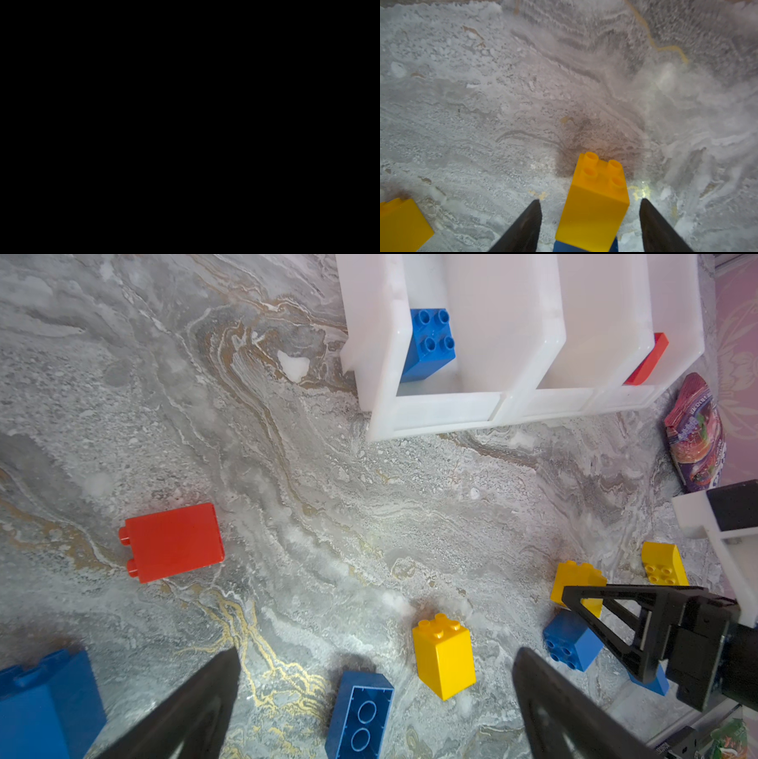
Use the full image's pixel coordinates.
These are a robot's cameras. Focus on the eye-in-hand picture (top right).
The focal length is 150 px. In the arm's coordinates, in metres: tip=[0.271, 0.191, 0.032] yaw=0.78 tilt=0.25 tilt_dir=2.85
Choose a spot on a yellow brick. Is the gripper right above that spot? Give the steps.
Yellow brick: at (596, 207)
Where the gripper would land: (587, 208)
Error right in the picture: about 0.006 m
Error up in the picture: about 0.011 m
Picture right, in the arm's axes = (cos(yaw), sin(yaw)) = (cos(0.78), sin(0.78)) = (0.711, 0.703)
Picture up, in the arm's axes = (-sin(yaw), cos(yaw)) = (-0.703, 0.711)
Move = error right * picture right + error up * picture up = 0.006 * (0.711, 0.703) + 0.011 * (-0.703, 0.711) = (-0.003, 0.012) m
Target = tip + move = (0.271, 0.191) + (-0.003, 0.012) = (0.268, 0.203) m
Distance to move = sqrt((-0.003)^2 + 0.012^2) = 0.012 m
Lined up (within 0.02 m)? 0.012 < 0.02, so yes
